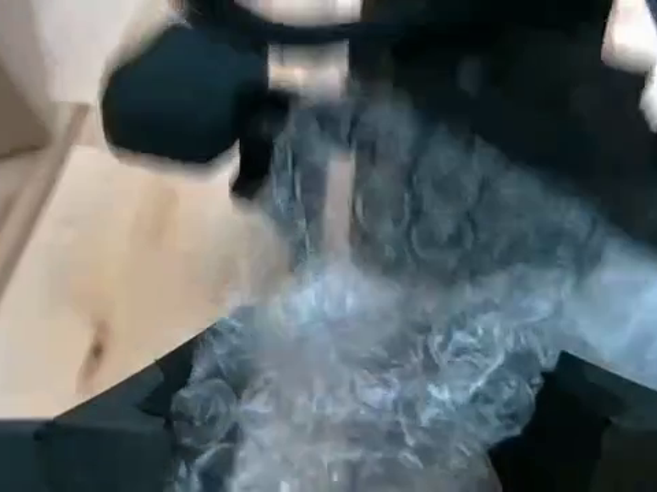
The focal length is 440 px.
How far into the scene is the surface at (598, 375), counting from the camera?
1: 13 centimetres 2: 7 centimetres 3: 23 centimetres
2
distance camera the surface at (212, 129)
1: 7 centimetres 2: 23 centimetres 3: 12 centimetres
3
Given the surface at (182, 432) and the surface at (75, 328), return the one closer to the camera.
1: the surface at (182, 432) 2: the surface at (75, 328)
1
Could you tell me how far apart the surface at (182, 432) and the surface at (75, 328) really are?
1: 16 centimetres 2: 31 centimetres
1
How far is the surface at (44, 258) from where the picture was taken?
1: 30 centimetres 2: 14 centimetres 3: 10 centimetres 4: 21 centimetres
4
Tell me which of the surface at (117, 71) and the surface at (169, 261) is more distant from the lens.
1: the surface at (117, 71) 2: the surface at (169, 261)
2
